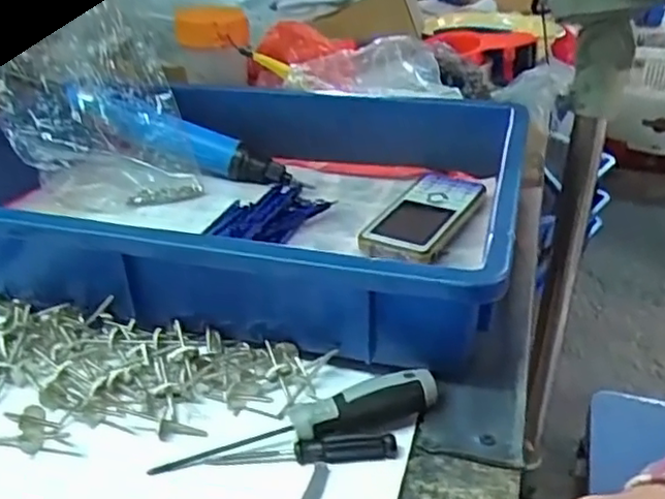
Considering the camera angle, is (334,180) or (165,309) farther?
(334,180)

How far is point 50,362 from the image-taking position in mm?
408

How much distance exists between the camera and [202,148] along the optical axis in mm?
639

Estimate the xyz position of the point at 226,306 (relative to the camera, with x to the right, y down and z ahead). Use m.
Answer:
(-0.064, 0.034, 0.420)

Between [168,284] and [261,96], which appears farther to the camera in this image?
[261,96]

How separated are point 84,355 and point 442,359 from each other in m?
0.211

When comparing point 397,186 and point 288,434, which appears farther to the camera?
point 397,186

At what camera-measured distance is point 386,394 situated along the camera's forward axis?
14.06 inches

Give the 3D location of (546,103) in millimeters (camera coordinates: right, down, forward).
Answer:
(243, -165, 787)

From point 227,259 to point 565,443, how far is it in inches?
41.84

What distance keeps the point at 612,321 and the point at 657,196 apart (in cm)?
82.0

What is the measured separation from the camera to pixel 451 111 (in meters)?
0.615

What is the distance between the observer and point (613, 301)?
1.804 m

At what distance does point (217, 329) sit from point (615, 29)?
1.786ft

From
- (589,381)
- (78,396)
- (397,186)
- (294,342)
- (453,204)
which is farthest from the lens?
(589,381)

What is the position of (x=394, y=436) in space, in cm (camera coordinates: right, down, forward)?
(3.3, 9.7, 36.1)

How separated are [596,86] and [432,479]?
1.924 ft

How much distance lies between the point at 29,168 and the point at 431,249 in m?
0.347

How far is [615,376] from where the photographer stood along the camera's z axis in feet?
5.085

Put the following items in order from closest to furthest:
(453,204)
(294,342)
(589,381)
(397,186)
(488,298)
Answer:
(488,298) < (294,342) < (453,204) < (397,186) < (589,381)

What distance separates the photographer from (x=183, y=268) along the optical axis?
0.394 meters

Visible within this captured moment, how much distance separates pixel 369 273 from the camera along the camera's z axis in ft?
1.164

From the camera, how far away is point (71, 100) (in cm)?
61.0
